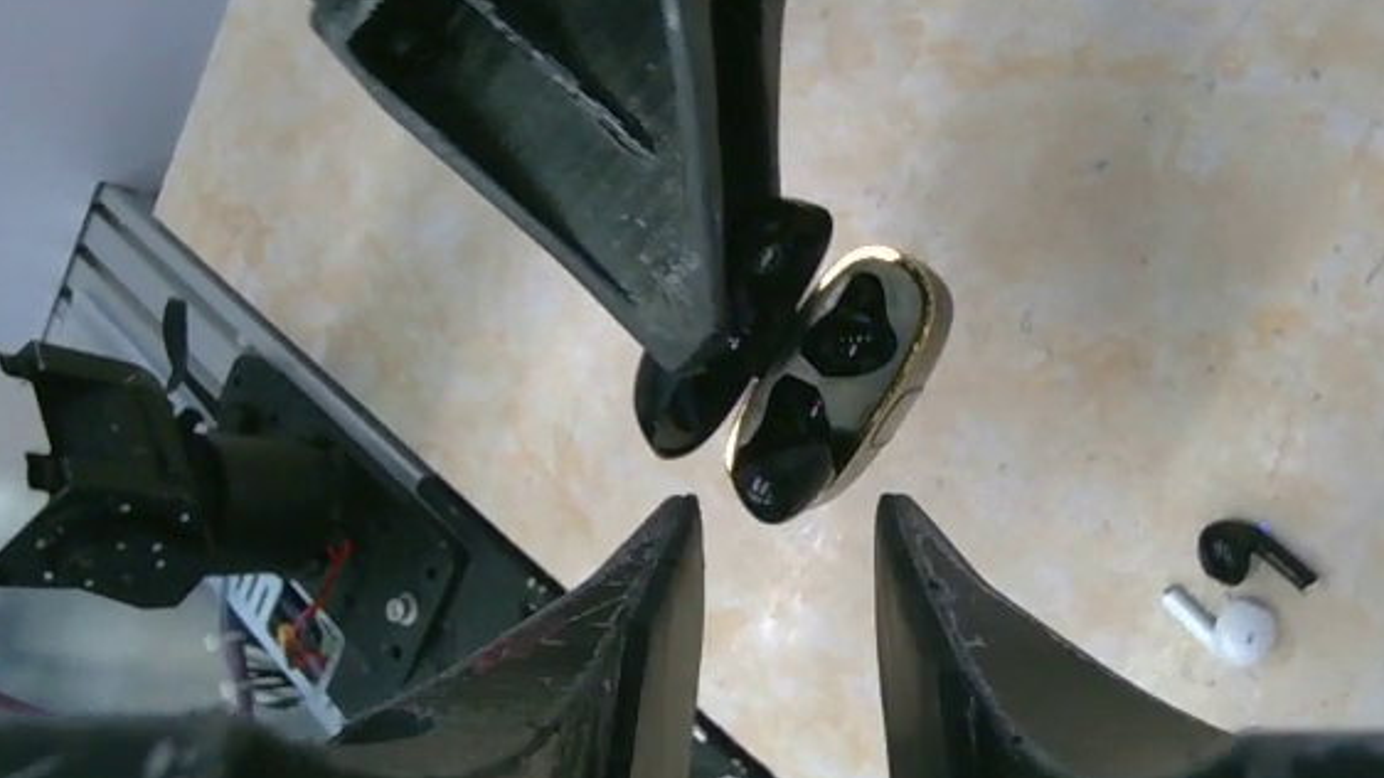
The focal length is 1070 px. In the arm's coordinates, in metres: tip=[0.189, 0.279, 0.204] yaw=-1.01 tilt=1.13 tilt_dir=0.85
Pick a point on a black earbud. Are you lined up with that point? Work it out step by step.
Black earbud: pixel (1252, 552)
Where the gripper would land, going straight down: (1149, 540)
Error right in the picture ≈ 0.028 m
Error up in the picture ≈ -0.004 m
Picture right, in the arm's axes = (cos(yaw), sin(yaw)) = (cos(-1.01), sin(-1.01)) = (0.532, -0.847)
Picture up, in the arm's axes = (-sin(yaw), cos(yaw)) = (0.847, 0.532)
Move = error right × picture right + error up × picture up = 0.028 × (0.532, -0.847) + (-0.004) × (0.847, 0.532) = (0.012, -0.026) m
New position = tip + move = (0.189, 0.279) + (0.012, -0.026) = (0.201, 0.253) m
Length of the move = √(0.012² + (-0.026)²) = 0.029 m
Lined up (within 0.02 m)? 0.029 ≥ 0.02, so no
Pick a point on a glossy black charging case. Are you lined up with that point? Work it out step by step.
Glossy black charging case: pixel (838, 387)
Where the gripper would land, going straight down: (1149, 540)
Error right in the picture ≈ -0.013 m
Error up in the picture ≈ 0.025 m
Picture right, in the arm's axes = (cos(yaw), sin(yaw)) = (cos(-1.01), sin(-1.01)) = (0.532, -0.847)
Picture up, in the arm's axes = (-sin(yaw), cos(yaw)) = (0.847, 0.532)
Move = error right × picture right + error up × picture up = -0.013 × (0.532, -0.847) + 0.025 × (0.847, 0.532) = (0.014, 0.024) m
New position = tip + move = (0.189, 0.279) + (0.014, 0.024) = (0.203, 0.303) m
Length of the move = √(0.014² + 0.024²) = 0.028 m
Lined up (within 0.02 m)? 0.028 ≥ 0.02, so no
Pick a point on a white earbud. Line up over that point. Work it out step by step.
White earbud: pixel (1244, 629)
Where the gripper would land, going straight down: (1149, 540)
Error right in the picture ≈ 0.026 m
Error up in the picture ≈ -0.024 m
Picture right, in the arm's axes = (cos(yaw), sin(yaw)) = (cos(-1.01), sin(-1.01)) = (0.532, -0.847)
Picture up, in the arm's axes = (-sin(yaw), cos(yaw)) = (0.847, 0.532)
Move = error right × picture right + error up × picture up = 0.026 × (0.532, -0.847) + (-0.024) × (0.847, 0.532) = (-0.006, -0.035) m
New position = tip + move = (0.189, 0.279) + (-0.006, -0.035) = (0.183, 0.244) m
Length of the move = √((-0.006)² + (-0.035)²) = 0.036 m
Lined up already (within 0.02 m)? 0.036 ≥ 0.02, so no
